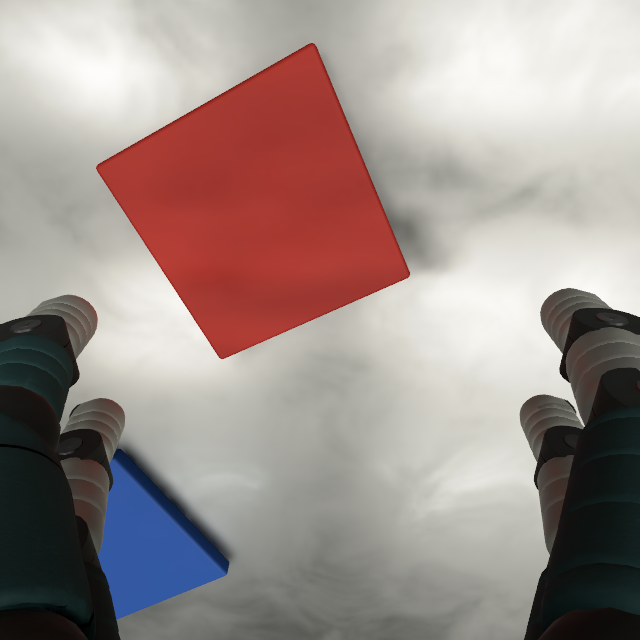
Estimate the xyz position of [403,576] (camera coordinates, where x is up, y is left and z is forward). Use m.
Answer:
(-0.171, -0.056, 0.284)

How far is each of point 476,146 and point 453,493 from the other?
193 mm

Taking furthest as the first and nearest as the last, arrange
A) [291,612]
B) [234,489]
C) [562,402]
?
[291,612] → [234,489] → [562,402]

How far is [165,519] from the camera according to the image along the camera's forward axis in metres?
0.251

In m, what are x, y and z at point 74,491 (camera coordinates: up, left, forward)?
(-0.042, 0.060, 0.103)

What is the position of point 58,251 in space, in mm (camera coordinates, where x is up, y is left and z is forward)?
(32, 121, 197)

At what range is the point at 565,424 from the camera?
12.5cm

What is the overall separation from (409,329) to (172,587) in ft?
0.749

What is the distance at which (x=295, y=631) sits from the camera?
309mm

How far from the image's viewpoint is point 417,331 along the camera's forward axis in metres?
0.212

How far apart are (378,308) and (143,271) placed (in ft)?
0.371

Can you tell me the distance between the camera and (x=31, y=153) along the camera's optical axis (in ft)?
0.590

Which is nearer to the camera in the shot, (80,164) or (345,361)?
(80,164)

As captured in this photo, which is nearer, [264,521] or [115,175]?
[115,175]

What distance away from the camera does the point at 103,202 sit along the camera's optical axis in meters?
0.188

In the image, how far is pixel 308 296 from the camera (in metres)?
0.194

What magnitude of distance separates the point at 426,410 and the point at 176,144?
0.176 meters

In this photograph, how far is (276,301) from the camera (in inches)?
7.68

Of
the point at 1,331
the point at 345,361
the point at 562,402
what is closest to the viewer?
the point at 1,331

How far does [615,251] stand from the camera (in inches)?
7.67

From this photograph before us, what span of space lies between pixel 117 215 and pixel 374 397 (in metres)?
0.153

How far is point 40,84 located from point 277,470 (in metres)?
0.216

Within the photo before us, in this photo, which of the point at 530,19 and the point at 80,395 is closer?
the point at 530,19
